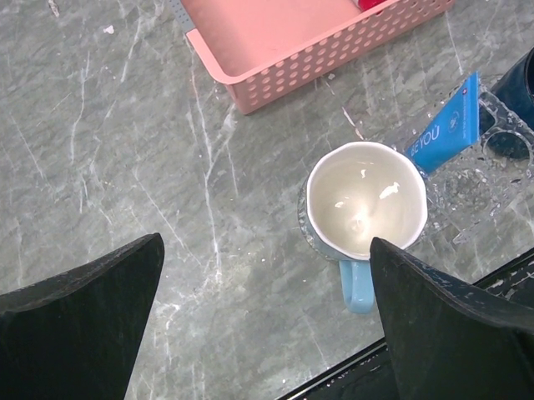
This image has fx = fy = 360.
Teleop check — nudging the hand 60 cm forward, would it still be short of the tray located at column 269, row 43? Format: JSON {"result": false}
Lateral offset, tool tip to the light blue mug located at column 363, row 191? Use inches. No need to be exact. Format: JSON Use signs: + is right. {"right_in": 3}
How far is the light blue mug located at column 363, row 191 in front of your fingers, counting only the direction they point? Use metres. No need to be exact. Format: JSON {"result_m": 0.12}
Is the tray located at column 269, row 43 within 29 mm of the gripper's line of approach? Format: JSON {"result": false}
